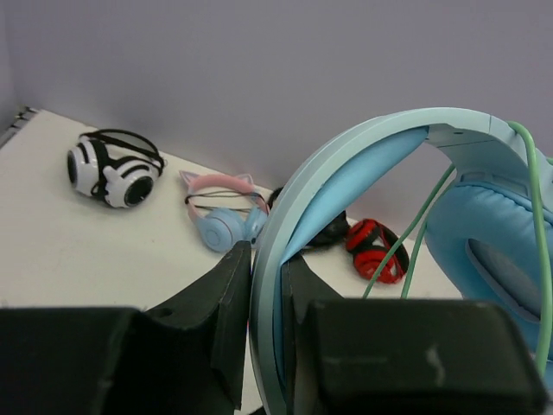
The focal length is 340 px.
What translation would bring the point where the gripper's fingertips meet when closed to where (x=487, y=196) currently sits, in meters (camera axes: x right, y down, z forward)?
(0.109, -0.024, 0.016)

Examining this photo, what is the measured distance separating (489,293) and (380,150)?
12.8 centimetres

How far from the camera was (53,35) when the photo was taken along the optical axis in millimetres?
590

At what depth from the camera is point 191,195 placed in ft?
2.24

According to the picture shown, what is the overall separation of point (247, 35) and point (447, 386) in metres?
0.64

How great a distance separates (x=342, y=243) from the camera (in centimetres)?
82.7

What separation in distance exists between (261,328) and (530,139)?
5.42 inches

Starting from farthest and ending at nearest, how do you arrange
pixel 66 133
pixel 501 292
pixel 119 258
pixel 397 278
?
pixel 397 278, pixel 66 133, pixel 119 258, pixel 501 292

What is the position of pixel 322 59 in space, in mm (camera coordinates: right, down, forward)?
(79, -276, 607)

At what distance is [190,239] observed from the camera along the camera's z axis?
0.65 metres

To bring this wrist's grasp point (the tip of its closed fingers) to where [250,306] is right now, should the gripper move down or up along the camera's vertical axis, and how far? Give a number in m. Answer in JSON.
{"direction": "down", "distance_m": 0.018}

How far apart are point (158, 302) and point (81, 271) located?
0.13m

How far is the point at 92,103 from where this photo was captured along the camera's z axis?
0.68 metres

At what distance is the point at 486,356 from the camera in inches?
1.19

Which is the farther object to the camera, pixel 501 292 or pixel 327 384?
pixel 501 292

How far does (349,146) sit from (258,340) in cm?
7.7

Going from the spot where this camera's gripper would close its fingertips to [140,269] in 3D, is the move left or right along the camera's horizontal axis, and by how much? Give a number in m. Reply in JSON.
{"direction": "left", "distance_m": 0.230}

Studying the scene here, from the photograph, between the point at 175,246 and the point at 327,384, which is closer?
the point at 327,384

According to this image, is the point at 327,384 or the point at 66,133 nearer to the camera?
the point at 327,384

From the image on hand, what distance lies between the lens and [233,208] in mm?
735

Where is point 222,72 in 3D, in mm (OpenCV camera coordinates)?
(-106, -261, 630)

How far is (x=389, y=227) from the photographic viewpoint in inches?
36.43

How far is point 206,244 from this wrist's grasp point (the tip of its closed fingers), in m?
0.52

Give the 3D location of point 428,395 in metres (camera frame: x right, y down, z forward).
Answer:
(0.013, 0.016, 0.028)

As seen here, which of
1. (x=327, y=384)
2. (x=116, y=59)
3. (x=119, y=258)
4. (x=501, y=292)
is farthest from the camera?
(x=116, y=59)

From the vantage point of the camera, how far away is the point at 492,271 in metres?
0.19

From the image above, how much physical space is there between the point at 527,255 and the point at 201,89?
0.62 m
